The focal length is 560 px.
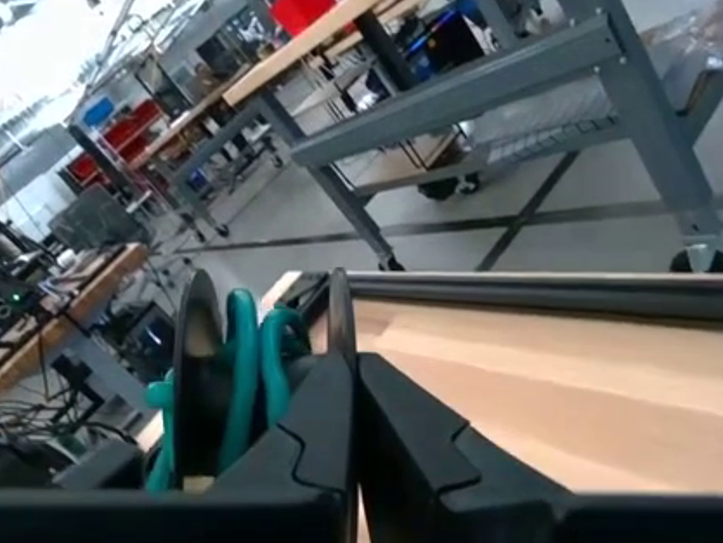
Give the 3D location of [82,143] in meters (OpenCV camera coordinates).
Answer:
(-2.436, -1.123, 4.646)

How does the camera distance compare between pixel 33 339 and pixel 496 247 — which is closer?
pixel 33 339

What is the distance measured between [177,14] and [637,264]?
4.80 metres

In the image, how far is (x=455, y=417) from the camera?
0.08 metres

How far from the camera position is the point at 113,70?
478.2 cm

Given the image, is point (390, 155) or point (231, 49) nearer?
point (390, 155)

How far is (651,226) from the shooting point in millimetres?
1664

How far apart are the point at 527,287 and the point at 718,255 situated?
1.12 metres

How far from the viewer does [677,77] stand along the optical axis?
4.160 feet

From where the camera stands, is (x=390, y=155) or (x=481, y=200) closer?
(x=390, y=155)

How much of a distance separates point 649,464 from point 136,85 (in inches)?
215.66

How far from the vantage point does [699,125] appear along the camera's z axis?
4.046 feet

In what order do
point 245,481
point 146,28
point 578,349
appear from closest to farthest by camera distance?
1. point 245,481
2. point 578,349
3. point 146,28

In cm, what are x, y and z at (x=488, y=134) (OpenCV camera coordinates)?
(34.0, -37.5, 158.4)

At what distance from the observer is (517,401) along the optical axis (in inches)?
14.49

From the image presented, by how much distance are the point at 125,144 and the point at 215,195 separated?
93.9 centimetres

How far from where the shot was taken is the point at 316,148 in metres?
1.91

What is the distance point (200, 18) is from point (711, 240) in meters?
4.95

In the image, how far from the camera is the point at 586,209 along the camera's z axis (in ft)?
6.31

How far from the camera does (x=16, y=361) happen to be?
170.7cm

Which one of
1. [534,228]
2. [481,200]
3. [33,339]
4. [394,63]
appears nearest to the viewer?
[33,339]

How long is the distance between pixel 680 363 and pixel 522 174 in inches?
85.90

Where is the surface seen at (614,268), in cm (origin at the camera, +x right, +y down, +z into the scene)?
(69.0, -0.9, 162.1)
